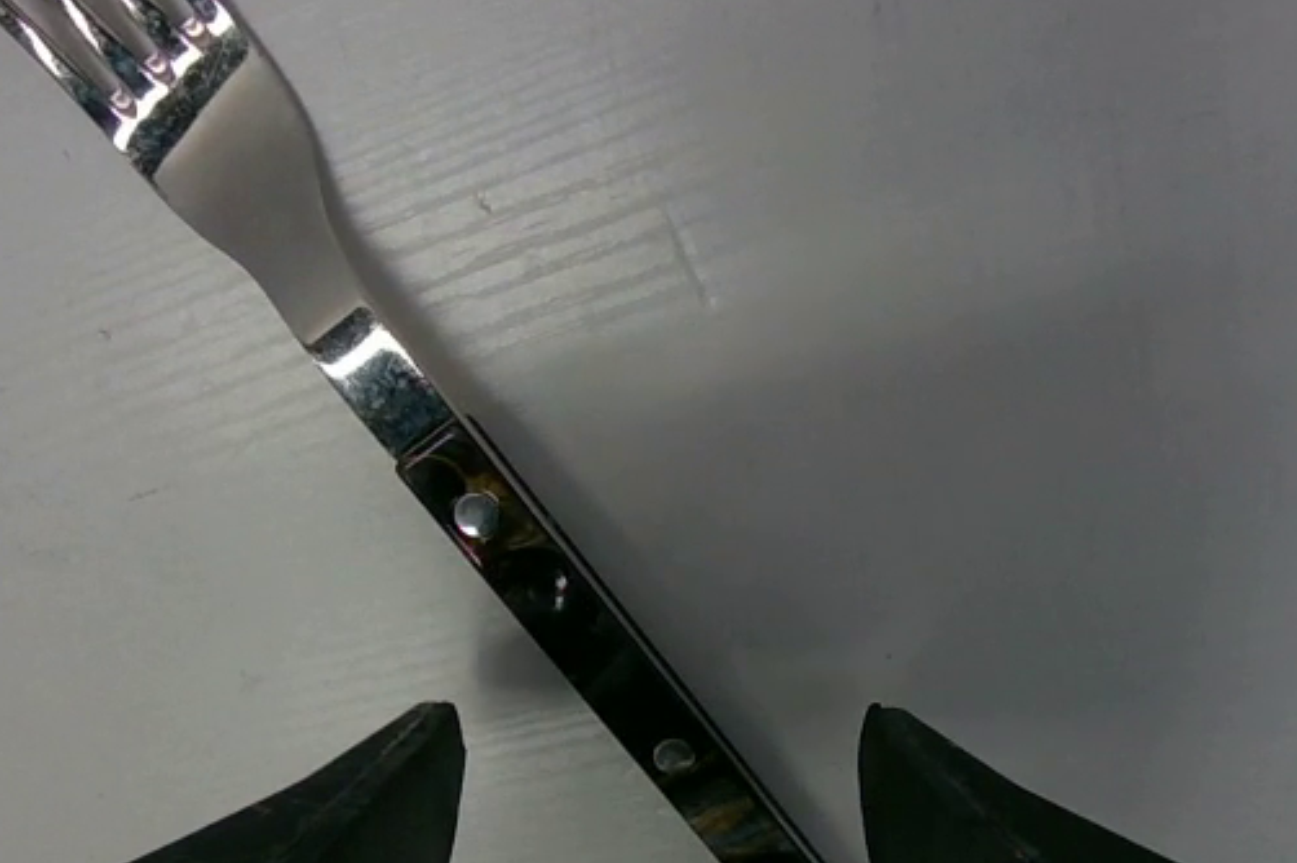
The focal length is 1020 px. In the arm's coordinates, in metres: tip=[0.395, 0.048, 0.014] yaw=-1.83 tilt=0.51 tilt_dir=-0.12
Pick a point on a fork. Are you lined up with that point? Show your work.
Fork: pixel (166, 71)
Going straight down, the gripper lands at: (655, 722)
Offset right in the picture ≈ -0.063 m
Offset up in the picture ≈ 0.089 m
Picture right, in the arm's axes = (cos(yaw), sin(yaw)) = (cos(-1.83), sin(-1.83)) = (-0.256, -0.967)
Picture up, in the arm's axes = (-sin(yaw), cos(yaw)) = (0.967, -0.256)
Move = offset right × picture right + offset up × picture up = -0.063 × (-0.256, -0.967) + 0.089 × (0.967, -0.256) = (0.102, 0.038) m
Target = tip + move = (0.395, 0.048) + (0.102, 0.038) = (0.497, 0.086) m
Length of the move = √(0.102² + 0.038²) = 0.109 m
Lined up (within 0.02 m)? 0.109 ≥ 0.02, so no
